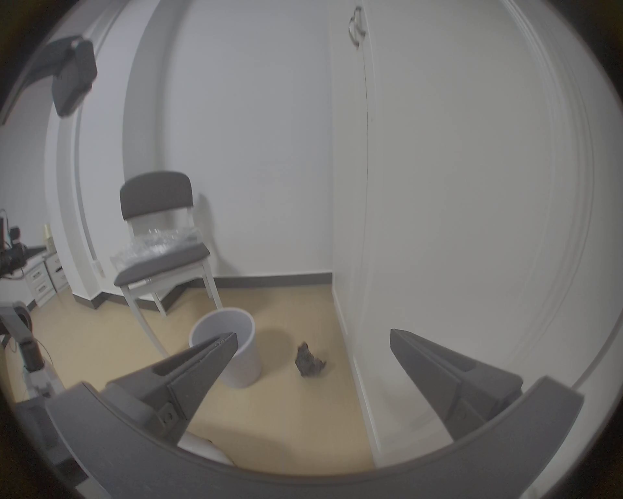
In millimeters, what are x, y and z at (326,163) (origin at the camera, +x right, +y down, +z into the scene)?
(85, -471, 855)

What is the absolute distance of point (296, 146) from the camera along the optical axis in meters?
0.809

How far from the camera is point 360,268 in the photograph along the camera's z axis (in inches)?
16.63

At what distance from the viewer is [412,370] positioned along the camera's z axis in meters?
0.064

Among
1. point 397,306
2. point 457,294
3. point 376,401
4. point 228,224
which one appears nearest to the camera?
point 457,294

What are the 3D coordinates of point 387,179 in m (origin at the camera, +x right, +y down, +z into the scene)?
(0.127, -0.118, 0.254)

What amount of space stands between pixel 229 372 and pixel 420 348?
59.2 cm

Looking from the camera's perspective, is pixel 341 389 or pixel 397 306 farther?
pixel 341 389

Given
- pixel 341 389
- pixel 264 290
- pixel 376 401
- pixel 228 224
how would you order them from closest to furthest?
pixel 376 401
pixel 341 389
pixel 228 224
pixel 264 290

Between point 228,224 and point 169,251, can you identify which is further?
point 228,224

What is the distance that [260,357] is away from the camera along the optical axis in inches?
24.77

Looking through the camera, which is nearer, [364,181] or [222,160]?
[364,181]

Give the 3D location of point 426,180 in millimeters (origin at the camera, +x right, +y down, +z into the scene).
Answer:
(134, -81, 163)

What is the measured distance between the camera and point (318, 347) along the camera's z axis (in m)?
0.684

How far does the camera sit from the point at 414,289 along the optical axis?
20.4 centimetres

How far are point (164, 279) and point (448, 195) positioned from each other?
2.546ft

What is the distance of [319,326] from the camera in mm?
796

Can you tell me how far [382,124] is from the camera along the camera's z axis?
0.771 ft

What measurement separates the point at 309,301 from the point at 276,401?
574 mm

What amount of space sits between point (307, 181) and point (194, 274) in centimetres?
71.5

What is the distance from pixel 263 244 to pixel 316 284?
446 millimetres

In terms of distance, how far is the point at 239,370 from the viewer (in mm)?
448

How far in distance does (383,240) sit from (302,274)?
849 millimetres
